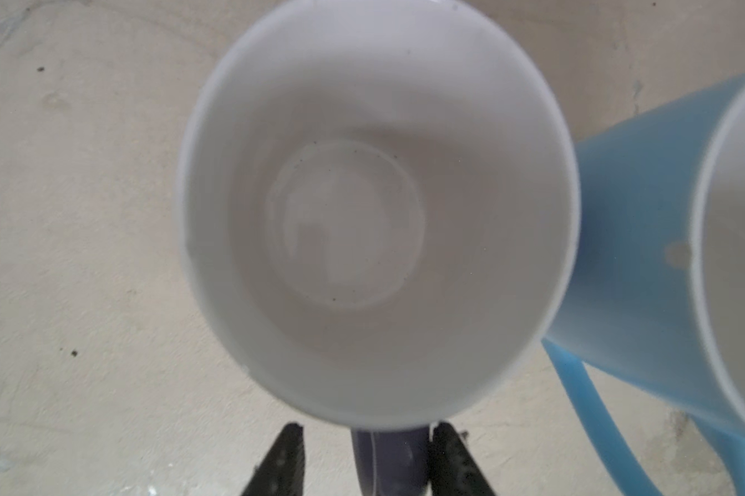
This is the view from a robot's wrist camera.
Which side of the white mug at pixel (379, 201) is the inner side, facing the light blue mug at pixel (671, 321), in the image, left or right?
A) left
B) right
B) right
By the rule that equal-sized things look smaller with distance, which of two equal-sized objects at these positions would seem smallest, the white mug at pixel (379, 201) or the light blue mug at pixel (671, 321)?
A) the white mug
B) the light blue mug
A) the white mug
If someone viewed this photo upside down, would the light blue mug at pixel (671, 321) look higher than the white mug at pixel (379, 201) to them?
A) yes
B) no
A) yes
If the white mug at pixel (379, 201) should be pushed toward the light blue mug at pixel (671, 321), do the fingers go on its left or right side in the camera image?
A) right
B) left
B) left
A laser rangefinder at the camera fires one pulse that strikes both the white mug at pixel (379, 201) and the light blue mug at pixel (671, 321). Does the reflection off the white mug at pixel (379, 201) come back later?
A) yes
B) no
A) yes
